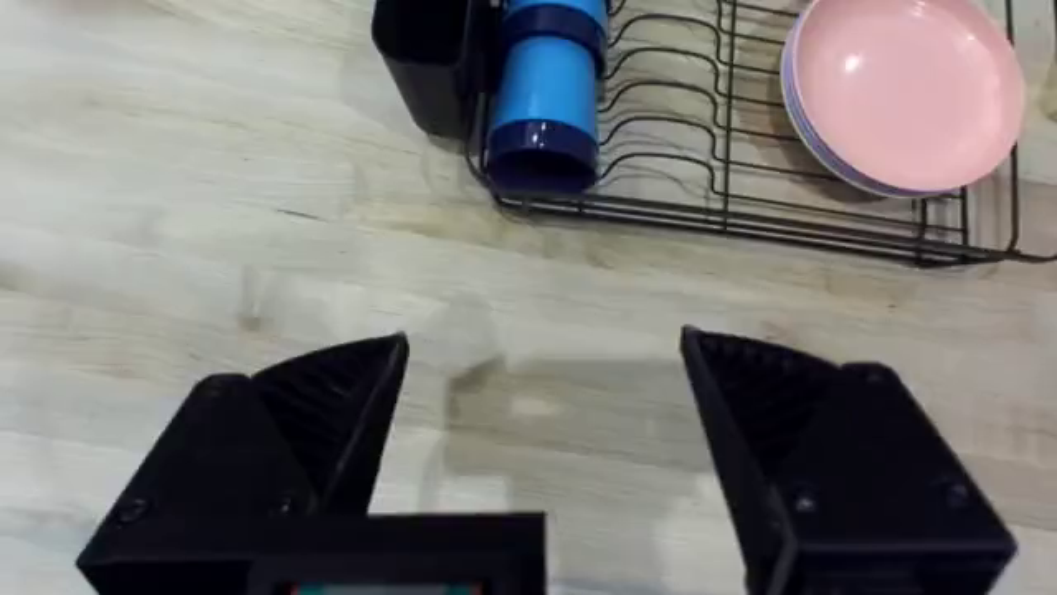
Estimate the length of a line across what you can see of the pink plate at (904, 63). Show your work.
Physical size ≈ 16.5 cm
Opposite edges: (798, 95), (1023, 95)
Size in the image = 1023 - 798 = 225 px
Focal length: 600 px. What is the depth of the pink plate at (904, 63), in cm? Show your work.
Distance = focal length · physical size / size in the image = 600 · 16.5 / 225 = 44.0 cm
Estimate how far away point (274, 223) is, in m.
0.44
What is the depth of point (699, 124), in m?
0.48
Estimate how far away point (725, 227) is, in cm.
46.9
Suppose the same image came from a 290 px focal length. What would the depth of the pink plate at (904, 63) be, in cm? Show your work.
Distance = focal length · physical size / size in the image = 290 · 16.5 / 225 = 21.3 cm
